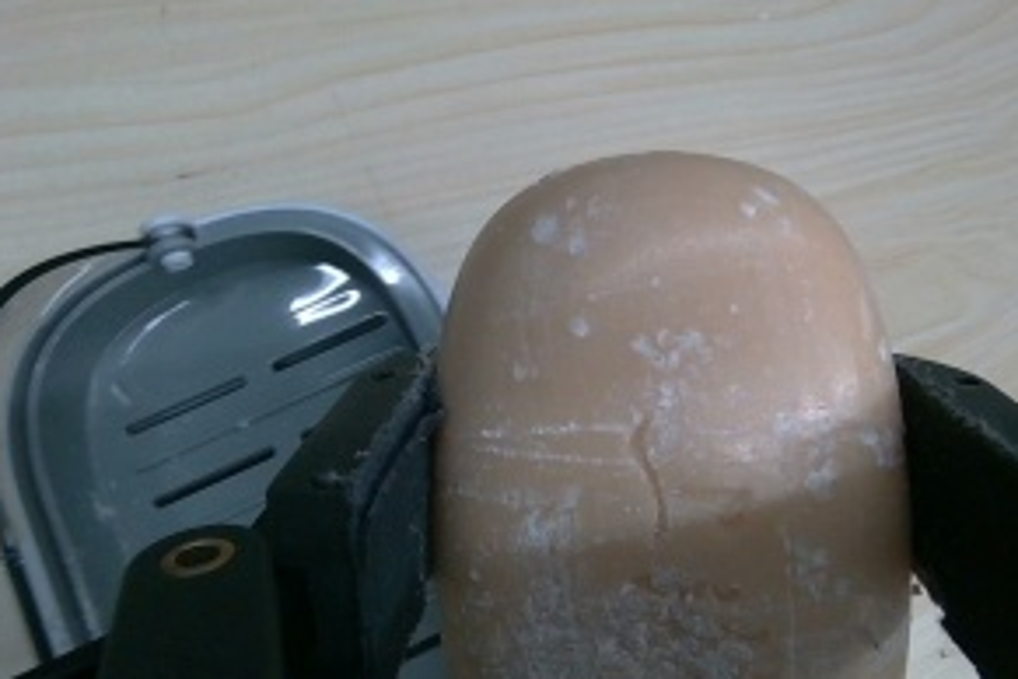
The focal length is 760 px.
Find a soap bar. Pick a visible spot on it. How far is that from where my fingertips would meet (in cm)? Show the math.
Where the fingertips would meet: at (667, 404), depth ≈ 11.2 cm
Soap bar: at (673, 561), depth ≈ 7.8 cm
Ahead = object depth − fingertip depth = 7.8 − 11.2 = -3.4 cm
Right of the fingertips ≈ -0.3 cm
Down from the fingertips ≈ 1.4 cm
Total distance = √(ahead² + right² + down²) = √((-3.4)² + (-0.3)² + 1.4²) = 3.7 cm
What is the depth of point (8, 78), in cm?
19.5
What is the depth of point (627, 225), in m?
0.09
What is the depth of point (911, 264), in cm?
28.3
